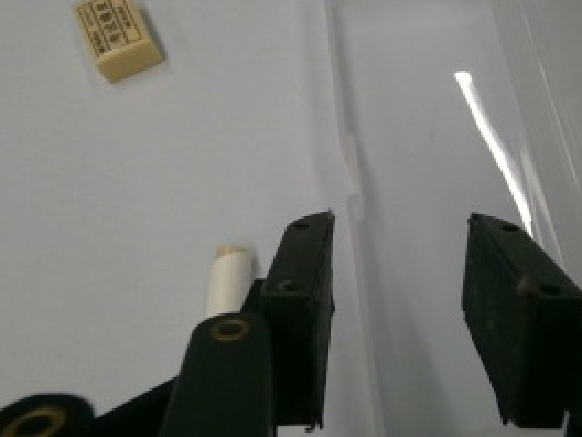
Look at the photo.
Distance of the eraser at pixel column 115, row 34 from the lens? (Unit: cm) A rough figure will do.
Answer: 19
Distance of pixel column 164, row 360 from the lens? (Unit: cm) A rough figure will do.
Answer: 16
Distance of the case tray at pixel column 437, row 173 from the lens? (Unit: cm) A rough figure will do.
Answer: 17
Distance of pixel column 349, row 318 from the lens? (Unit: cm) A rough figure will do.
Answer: 15
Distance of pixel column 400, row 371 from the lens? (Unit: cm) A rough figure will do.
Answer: 14
